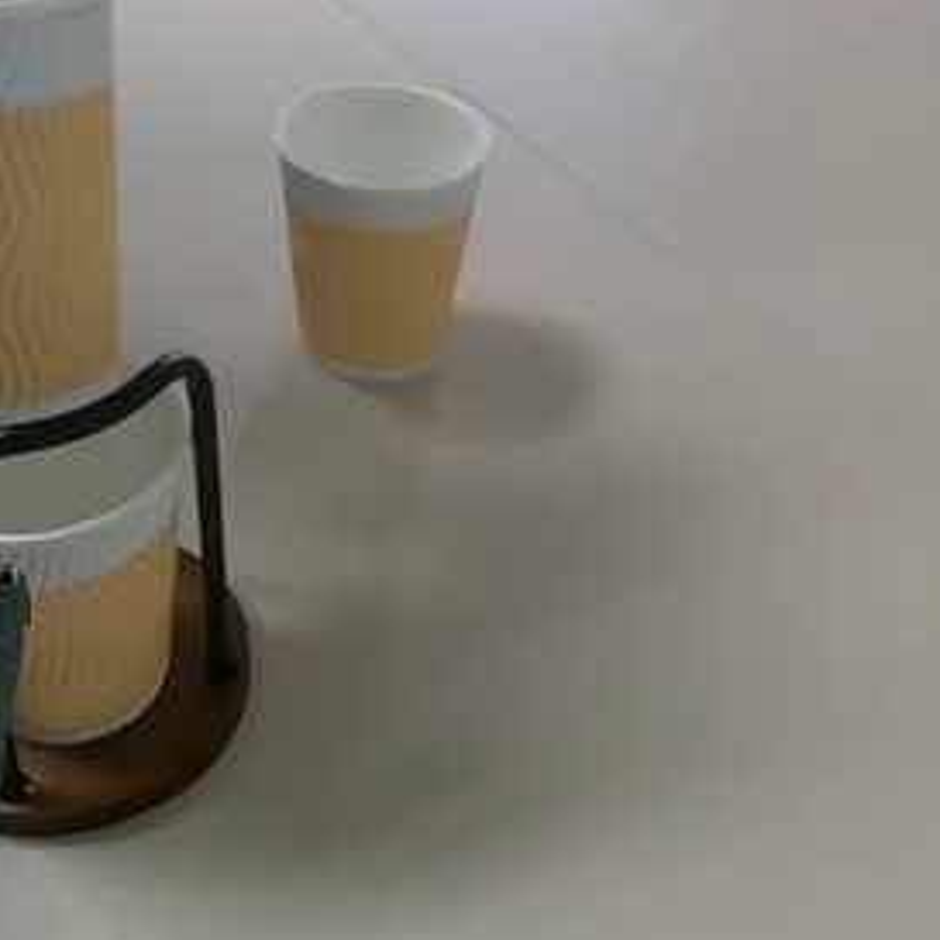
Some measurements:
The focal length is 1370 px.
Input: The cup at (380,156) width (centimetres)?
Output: 5.7 cm
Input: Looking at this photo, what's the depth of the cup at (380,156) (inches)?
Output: 18.4 in
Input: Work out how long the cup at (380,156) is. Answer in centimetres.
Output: 9.9 cm
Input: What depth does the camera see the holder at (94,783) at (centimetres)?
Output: 34.3 cm
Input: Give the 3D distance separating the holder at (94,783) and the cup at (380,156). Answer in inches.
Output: 9.3 in
